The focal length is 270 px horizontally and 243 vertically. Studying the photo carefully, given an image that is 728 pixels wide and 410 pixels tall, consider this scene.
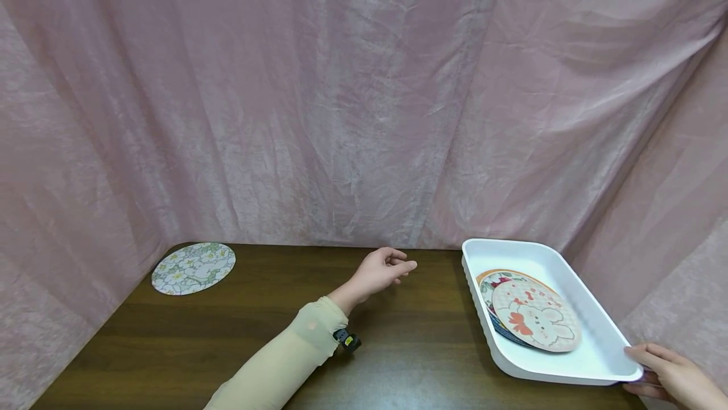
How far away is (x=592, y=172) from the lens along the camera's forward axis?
0.609 metres

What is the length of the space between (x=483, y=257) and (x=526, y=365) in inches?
11.02

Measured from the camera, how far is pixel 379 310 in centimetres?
60.0

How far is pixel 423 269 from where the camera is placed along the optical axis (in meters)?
0.720

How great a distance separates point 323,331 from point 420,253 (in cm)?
41.6

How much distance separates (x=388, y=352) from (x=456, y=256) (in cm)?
36.0

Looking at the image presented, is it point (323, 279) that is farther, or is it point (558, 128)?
point (323, 279)

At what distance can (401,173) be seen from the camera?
0.590m

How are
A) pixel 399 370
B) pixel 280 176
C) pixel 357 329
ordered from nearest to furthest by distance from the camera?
pixel 399 370 < pixel 357 329 < pixel 280 176

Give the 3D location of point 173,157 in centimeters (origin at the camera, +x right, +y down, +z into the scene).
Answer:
(-40.9, -10.7, 57.8)

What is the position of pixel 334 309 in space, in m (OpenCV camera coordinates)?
(-0.054, 0.193, 0.451)

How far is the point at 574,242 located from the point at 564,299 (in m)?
0.182

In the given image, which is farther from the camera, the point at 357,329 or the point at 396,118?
the point at 357,329

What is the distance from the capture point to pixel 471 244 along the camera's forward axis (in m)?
0.705

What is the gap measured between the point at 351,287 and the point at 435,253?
0.367m

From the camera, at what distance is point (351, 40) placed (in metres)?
0.411

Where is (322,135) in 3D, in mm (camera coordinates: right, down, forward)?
(-86, -144, 527)

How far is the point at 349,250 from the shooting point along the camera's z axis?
0.770 meters

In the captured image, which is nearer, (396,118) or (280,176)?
(396,118)

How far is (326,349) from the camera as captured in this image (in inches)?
17.22

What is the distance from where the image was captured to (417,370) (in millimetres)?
498

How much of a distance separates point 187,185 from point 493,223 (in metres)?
0.755

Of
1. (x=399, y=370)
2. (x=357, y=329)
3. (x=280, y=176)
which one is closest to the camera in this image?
(x=399, y=370)
